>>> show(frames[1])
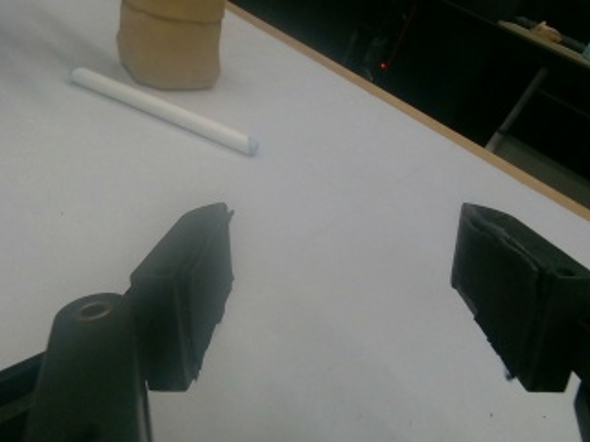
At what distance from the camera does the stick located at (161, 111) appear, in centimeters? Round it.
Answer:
29
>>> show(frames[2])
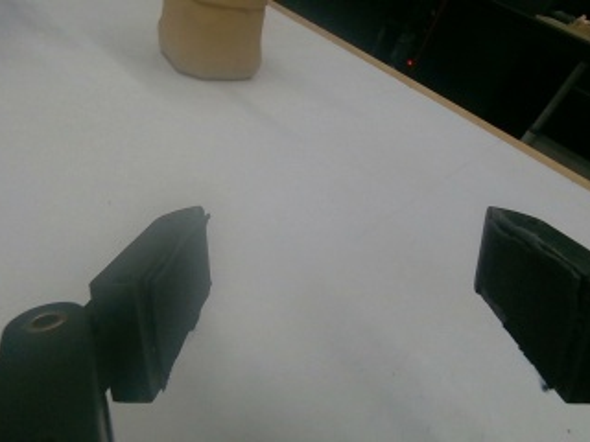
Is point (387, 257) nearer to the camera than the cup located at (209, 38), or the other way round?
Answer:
point (387, 257)
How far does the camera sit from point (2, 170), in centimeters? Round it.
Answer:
19
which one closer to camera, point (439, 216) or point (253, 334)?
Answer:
point (253, 334)
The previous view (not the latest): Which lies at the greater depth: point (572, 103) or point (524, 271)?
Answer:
point (572, 103)
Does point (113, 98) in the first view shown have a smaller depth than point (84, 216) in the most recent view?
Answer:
No
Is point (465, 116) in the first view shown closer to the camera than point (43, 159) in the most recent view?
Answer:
No
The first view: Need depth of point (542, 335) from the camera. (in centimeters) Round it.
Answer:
7
